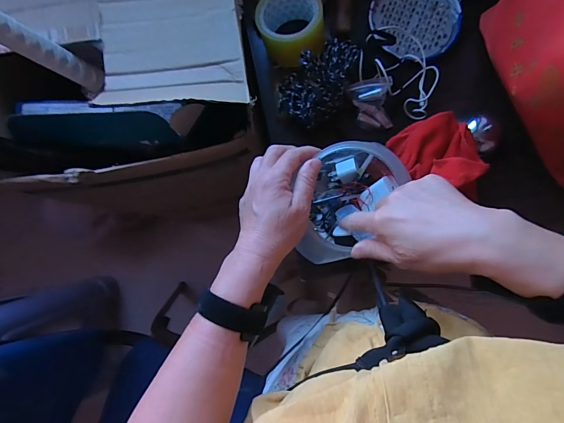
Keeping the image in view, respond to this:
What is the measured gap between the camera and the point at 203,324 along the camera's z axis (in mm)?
326

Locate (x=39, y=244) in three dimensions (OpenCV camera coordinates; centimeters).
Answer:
(-76.9, 10.6, 121.8)

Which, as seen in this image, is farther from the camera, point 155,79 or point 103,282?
point 103,282

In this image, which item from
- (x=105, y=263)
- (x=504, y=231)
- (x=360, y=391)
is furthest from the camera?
(x=105, y=263)

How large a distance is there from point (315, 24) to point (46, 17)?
0.382 m

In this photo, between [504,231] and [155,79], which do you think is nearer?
[504,231]

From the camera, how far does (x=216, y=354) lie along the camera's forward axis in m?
0.312

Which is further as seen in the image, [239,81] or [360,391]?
[239,81]

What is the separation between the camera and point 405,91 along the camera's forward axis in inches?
21.21

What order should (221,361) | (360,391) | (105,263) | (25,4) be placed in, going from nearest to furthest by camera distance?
(360,391) → (221,361) → (25,4) → (105,263)

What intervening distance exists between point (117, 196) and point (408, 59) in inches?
36.78

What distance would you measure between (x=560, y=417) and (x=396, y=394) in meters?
0.078

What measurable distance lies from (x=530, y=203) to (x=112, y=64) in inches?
24.97

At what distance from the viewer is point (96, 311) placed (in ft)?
3.942

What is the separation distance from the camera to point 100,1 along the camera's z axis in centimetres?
50.4

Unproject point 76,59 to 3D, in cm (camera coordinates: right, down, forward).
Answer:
(-29.1, -21.7, 53.9)

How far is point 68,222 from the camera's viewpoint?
3.816 feet

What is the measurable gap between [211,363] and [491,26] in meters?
0.598

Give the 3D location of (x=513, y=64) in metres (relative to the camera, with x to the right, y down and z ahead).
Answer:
(0.316, -0.201, 0.458)

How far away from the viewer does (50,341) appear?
0.721 metres

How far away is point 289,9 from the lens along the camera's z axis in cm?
56.0

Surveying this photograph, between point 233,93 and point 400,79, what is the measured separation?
10.45 inches

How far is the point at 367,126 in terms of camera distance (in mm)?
549
